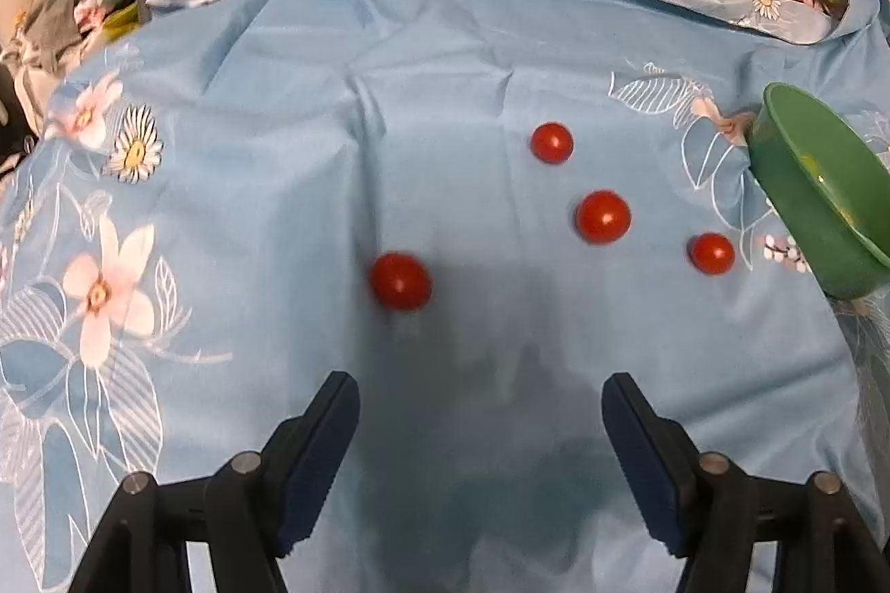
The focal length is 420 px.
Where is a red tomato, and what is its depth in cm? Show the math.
Position in the image: (399, 279)
Edge pixels: (370, 281), (431, 281)
Size in the image = 431 - 370 = 61 px
Real size ≈ 2.8 cm
Depth = focal length × real size / size in the image = 420 × 2.8 / 61 = 19.3 cm
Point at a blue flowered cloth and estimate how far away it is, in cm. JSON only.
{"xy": [338, 95], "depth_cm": 22.7}
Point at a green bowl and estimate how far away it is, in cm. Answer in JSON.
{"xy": [842, 249], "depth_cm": 20.6}
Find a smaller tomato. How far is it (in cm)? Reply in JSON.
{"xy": [709, 252], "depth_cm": 23.4}
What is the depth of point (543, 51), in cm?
34.1
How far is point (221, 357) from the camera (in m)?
0.165
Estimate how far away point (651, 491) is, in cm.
7.5
